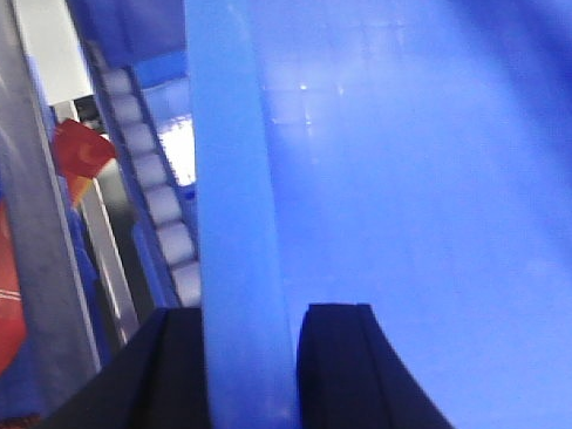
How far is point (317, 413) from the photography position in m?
0.086

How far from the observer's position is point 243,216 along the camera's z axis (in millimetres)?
117

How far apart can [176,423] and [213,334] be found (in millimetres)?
16

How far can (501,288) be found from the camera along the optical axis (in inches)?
11.24

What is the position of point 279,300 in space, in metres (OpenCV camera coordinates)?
(-0.001, 0.015, 0.104)

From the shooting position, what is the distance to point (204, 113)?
13.1 cm

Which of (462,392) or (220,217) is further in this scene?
(462,392)

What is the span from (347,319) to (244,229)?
2.7 cm

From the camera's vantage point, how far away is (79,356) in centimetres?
36.3

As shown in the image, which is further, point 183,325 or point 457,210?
point 457,210

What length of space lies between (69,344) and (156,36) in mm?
278

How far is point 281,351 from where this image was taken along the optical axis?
0.323ft

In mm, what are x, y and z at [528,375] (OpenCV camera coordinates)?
(108, 72, 273)

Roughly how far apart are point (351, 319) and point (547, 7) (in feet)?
1.059

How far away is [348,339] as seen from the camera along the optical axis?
9.9cm

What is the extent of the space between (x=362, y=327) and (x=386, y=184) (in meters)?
0.201

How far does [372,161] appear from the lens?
0.300m

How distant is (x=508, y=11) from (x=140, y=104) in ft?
1.032

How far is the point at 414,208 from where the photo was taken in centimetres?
29.3

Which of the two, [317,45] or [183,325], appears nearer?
[183,325]

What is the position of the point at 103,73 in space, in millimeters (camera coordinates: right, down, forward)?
(-168, -130, 519)
